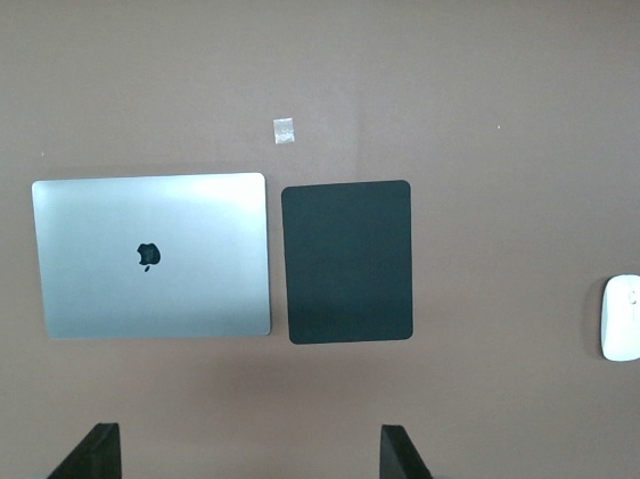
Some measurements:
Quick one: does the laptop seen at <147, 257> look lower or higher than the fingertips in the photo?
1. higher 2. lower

1

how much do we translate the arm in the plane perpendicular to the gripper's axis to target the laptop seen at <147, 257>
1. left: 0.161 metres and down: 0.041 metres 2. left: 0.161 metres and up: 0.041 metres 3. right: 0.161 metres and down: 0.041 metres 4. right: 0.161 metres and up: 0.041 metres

2

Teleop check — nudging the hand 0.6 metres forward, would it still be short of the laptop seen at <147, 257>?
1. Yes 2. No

2

